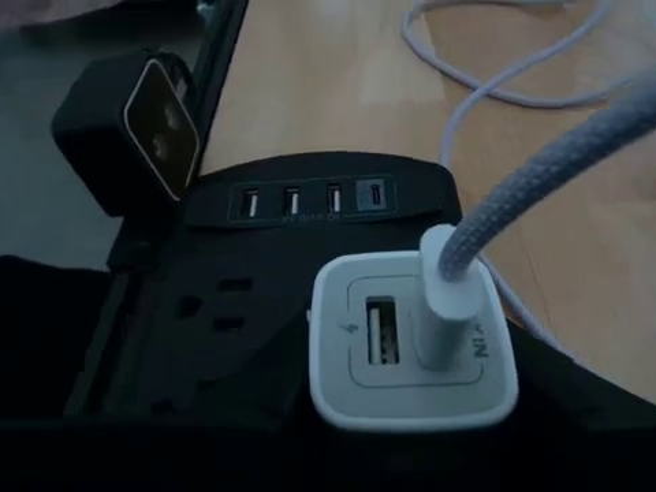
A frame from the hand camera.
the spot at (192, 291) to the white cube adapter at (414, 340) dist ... 8.6 centimetres
